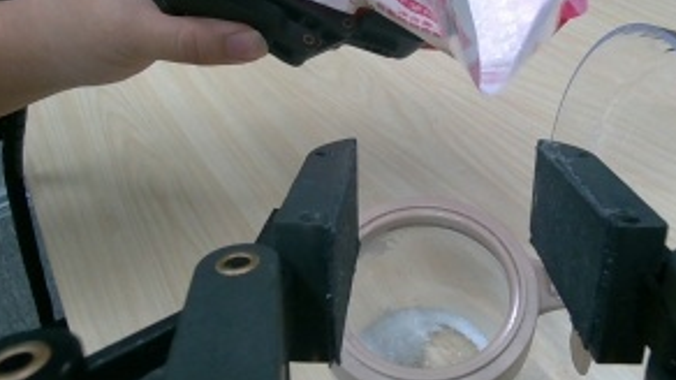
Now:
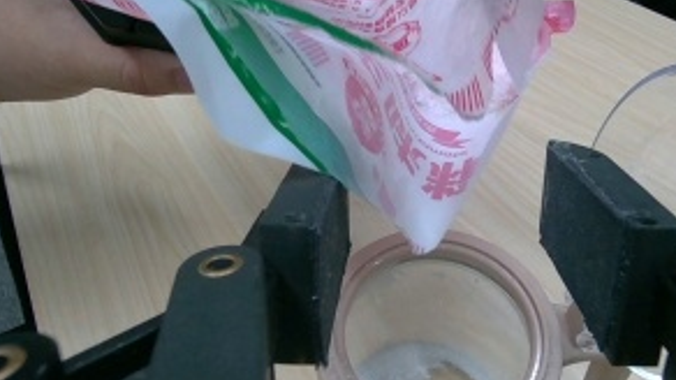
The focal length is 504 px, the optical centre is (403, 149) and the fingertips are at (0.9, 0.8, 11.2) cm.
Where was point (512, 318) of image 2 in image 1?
[496, 275]
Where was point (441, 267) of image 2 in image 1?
[430, 233]
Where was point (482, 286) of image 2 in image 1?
[469, 248]
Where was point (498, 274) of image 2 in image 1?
[483, 237]
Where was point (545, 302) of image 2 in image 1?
[523, 257]
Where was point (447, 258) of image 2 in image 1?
[436, 224]
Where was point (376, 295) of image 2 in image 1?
[372, 263]
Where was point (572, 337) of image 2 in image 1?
[548, 287]
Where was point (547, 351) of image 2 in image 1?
[524, 300]
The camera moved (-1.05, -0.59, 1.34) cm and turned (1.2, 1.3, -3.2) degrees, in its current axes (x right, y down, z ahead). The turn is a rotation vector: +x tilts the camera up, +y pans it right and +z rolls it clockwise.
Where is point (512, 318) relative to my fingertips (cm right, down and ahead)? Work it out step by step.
In image 1: (496, 275)
Lens distortion: small
Corrected for the turn = (496, 275) rotated by (-1.2, -1.3, 3.2) degrees = (477, 290)
Parallax in x = 477 - 512 = -35 px
Pixels from centre = 477 - 403 = 74 px
Depth = (focal length * move right - pixels from centre * move ahead) / parallax = (504 * (-1.05) - 74 * 1.34) / (-35) = (-529.2 - 99.16) / (-35) = -628.36 / (-35) = 18.0 cm
Right of the camera = (x - centre x) * depth / focal length = (512 - 403) * 18.0 / 504 = 3.9 cm
Down from the camera = (y - centre y) * depth / focal length = (318 - 149) * 18.0 / 504 = 6.0 cm
Offset = (right, down, depth) - fingertips = (3.9, 6.0, 18.0) - (0.9, 0.8, 11.2) = (3.0, 5.2, 6.8) cm
Would the fingertips close on that exact spot? no
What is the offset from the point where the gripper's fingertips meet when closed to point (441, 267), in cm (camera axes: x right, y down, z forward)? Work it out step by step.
In image 1: (430, 233)
Lens distortion: small
Corrected for the turn = (430, 233) rotated by (-1.2, -1.3, 3.2) degrees = (414, 245)
Parallax in x = 414 - 441 = -27 px
Pixels from centre = 414 - 403 = 11 px
Depth = (focal length * move right - pixels from centre * move ahead) / parallax = (504 * (-1.05) - 11 * 1.34) / (-27) = (-529.2 - 14.74) / (-27) = -543.94 / (-27) = 20.1 cm
Right of the camera = (x - centre x) * depth / focal length = (441 - 403) * 20.1 / 504 = 1.5 cm
Down from the camera = (y - centre y) * depth / focal length = (267 - 149) * 20.1 / 504 = 4.7 cm
Offset = (right, down, depth) - fingertips = (1.5, 4.7, 20.1) - (0.9, 0.8, 11.2) = (0.6, 3.9, 8.9) cm
Would the fingertips close on that exact spot? no
